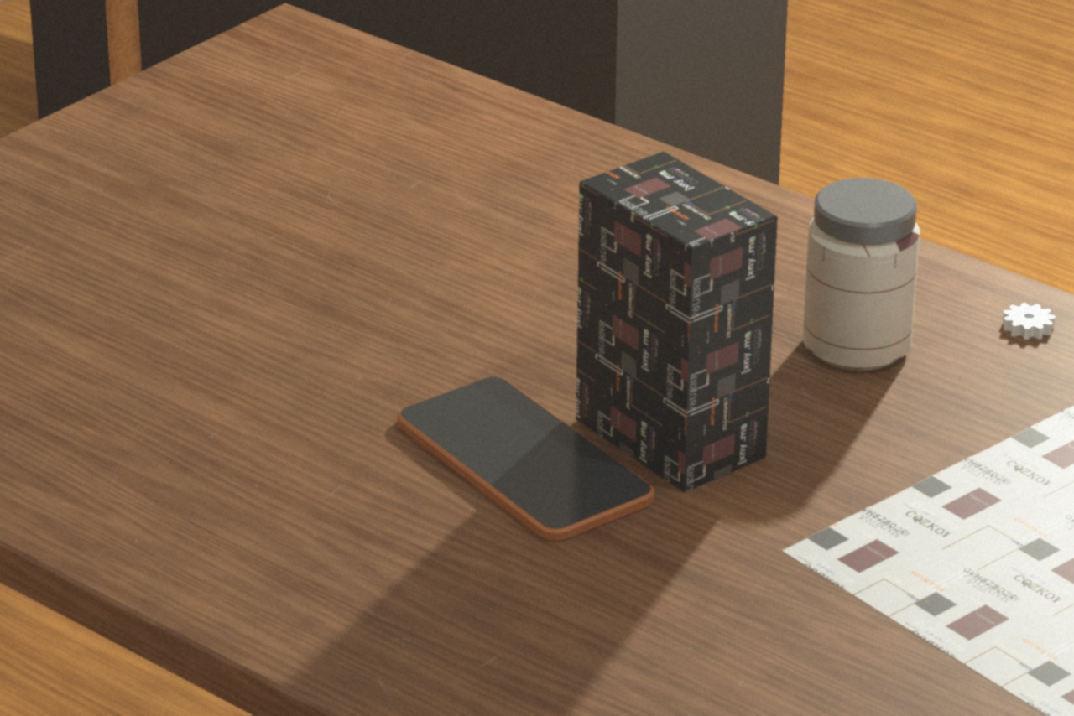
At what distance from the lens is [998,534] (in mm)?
1916

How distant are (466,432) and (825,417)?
0.702 ft

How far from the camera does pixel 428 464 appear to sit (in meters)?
1.975

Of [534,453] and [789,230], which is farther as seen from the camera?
[789,230]

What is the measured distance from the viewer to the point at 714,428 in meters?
1.943

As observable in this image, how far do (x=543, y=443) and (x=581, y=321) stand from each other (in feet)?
0.241

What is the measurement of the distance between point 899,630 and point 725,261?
8.88 inches

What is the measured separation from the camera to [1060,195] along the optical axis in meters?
3.550

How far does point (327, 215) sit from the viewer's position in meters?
2.233

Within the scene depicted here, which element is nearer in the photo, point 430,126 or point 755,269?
point 755,269

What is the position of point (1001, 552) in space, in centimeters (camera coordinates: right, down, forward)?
(25.7, 10.8, 190.0)

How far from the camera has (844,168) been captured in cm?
359.8

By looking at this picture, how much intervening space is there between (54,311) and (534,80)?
3.232ft

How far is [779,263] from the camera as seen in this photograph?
218.1cm

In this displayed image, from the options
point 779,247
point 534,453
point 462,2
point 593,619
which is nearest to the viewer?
point 593,619

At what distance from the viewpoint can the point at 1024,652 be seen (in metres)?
1.819

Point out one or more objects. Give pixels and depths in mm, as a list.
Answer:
- box [675,319]: 1902 mm
- phone [525,459]: 1965 mm

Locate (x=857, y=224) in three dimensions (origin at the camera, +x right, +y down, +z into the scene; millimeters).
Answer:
(189, -79, 2015)
